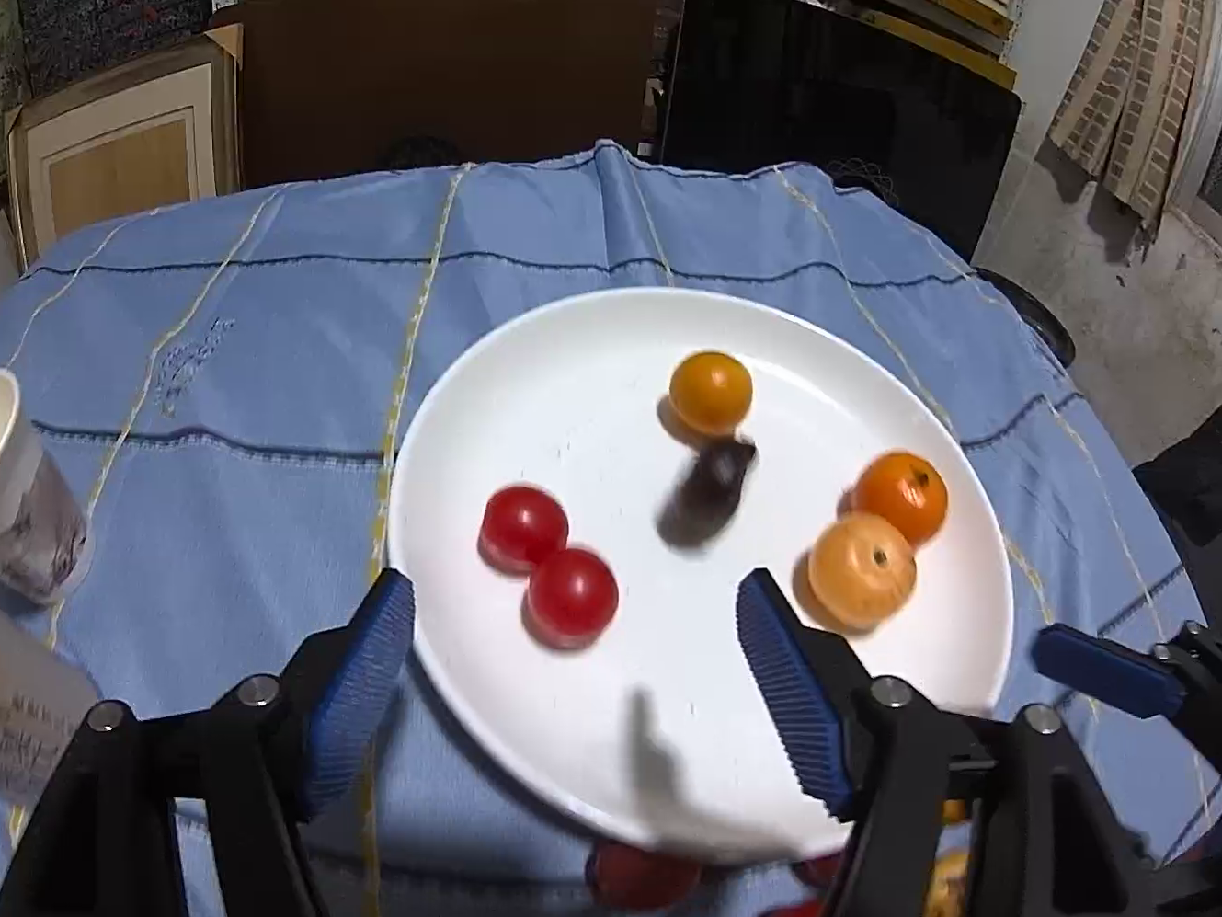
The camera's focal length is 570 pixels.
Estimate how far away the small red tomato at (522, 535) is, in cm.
19.7
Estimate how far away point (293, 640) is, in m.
0.176
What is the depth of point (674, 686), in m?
0.177
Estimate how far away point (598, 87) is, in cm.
98.4
